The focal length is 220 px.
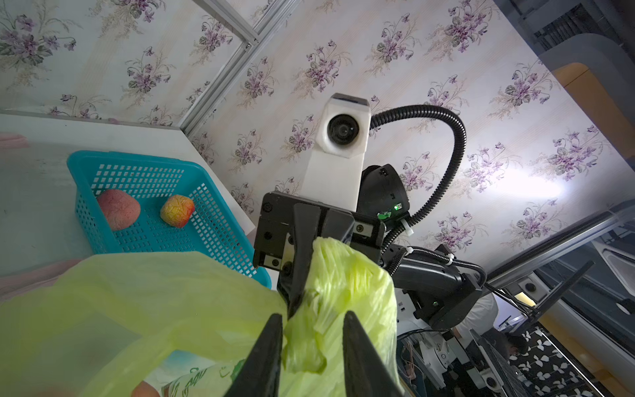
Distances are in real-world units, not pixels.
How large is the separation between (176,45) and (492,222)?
103.5 cm

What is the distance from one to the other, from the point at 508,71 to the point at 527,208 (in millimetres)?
383

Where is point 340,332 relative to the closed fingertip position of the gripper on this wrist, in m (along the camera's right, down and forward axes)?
(0.012, 0.008, 0.006)

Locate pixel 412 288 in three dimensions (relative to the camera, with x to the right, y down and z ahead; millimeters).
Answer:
(150, 132, 338)

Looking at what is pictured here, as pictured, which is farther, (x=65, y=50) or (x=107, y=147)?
(x=107, y=147)

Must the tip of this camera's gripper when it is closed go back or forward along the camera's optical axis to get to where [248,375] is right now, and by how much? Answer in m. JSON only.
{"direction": "back", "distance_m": 0.032}

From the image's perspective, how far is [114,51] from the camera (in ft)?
1.61

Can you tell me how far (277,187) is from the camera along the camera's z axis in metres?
0.83

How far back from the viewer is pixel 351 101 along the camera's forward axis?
15.4 cm

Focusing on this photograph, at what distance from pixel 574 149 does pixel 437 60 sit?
1.471ft

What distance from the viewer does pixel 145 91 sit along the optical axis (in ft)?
2.02

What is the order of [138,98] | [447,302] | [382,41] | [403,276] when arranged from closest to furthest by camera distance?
1. [403,276]
2. [447,302]
3. [138,98]
4. [382,41]

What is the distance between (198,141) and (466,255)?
1037mm

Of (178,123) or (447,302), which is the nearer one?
(447,302)

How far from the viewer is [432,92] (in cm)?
67.8

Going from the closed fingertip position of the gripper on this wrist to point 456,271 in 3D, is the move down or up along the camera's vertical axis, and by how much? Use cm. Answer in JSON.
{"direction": "down", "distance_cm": 6.9}

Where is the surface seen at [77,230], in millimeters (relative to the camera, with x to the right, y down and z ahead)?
(-404, 55, 379)

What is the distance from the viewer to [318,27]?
0.70 metres

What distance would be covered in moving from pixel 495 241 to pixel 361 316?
82.9 centimetres

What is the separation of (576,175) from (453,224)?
34.0 cm

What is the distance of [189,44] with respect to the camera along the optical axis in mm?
605

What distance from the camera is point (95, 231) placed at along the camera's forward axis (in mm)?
355

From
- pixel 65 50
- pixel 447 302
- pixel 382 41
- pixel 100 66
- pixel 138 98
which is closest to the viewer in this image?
pixel 447 302

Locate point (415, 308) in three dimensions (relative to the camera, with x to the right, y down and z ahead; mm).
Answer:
(191, 197, 417)

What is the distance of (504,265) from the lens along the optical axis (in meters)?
0.71

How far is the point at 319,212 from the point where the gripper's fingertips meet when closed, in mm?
76
